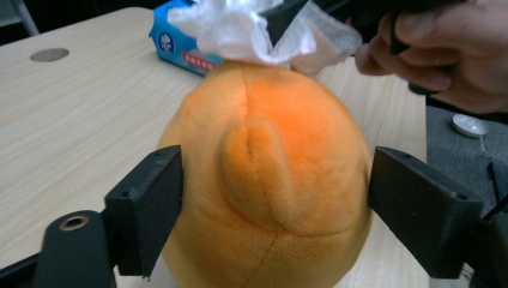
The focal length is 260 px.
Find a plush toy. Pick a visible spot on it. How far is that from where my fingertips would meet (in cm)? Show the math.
Where the fingertips would meet: pixel (276, 161), depth ≈ 11.4 cm
Plush toy: pixel (270, 231), depth ≈ 7.9 cm
Forward = object depth − fingertip depth = 7.9 − 11.4 = -3.5 cm
Right of the fingertips ≈ -0.5 cm
Down from the fingertips ≈ 1.9 cm
Straight-line distance = √(forward² + right² + down²) = √((-3.5)² + (-0.5)² + 1.9²) = 4.0 cm
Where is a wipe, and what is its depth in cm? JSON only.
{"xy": [224, 23], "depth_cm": 10.6}
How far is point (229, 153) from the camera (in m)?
0.090
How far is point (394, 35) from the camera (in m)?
0.132
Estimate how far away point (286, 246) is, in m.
0.078
